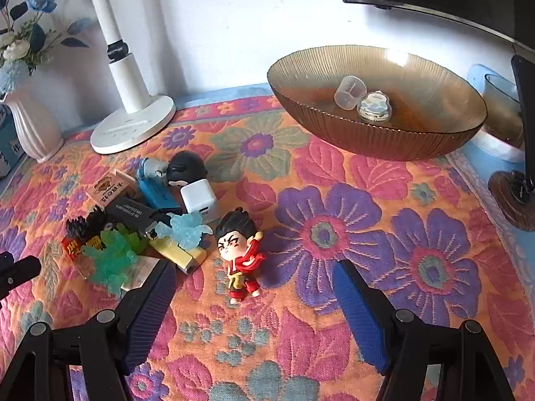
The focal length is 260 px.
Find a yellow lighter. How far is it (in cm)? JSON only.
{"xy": [177, 254], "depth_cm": 18.9}
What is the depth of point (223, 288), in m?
0.18
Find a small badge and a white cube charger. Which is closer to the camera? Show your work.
Small badge: at (374, 107), depth ≈ 29.0 cm
White cube charger: at (199, 201), depth ≈ 20.6 cm
Compare the depths: 20.6 < 29.0
Closer: white cube charger
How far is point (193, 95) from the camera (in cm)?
45.4
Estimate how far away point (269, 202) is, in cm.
22.6
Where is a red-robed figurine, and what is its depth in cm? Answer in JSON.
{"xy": [242, 254], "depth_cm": 17.3}
